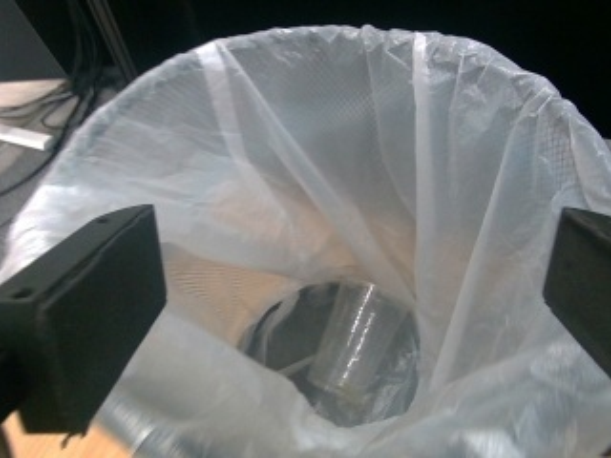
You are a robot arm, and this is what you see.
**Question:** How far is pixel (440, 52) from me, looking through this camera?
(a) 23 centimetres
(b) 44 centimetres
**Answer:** a

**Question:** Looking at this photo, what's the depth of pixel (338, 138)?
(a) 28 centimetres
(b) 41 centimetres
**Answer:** a

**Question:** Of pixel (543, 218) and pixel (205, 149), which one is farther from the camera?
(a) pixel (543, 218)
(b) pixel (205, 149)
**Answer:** b

